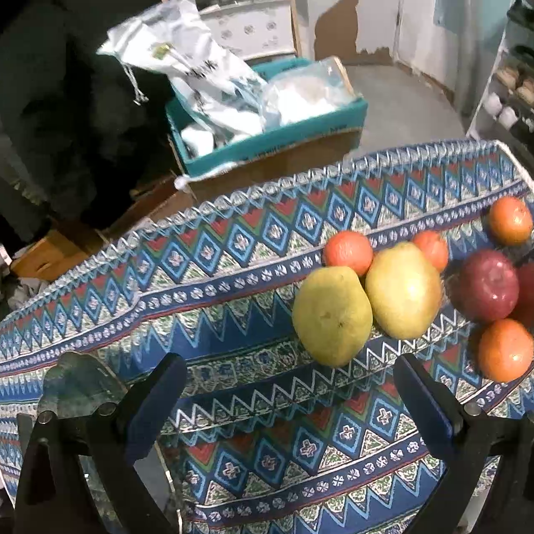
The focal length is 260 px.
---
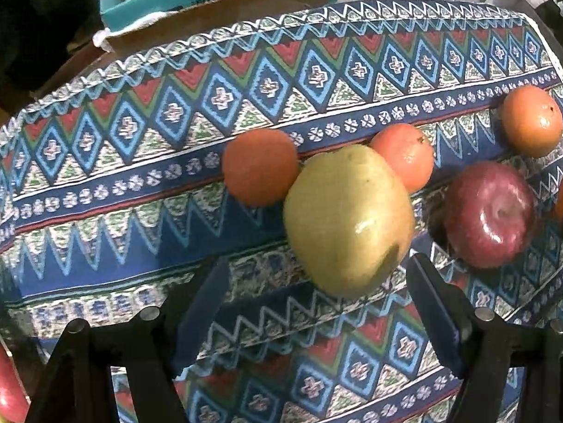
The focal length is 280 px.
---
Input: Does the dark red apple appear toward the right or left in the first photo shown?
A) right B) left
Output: A
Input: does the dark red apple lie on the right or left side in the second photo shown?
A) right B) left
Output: A
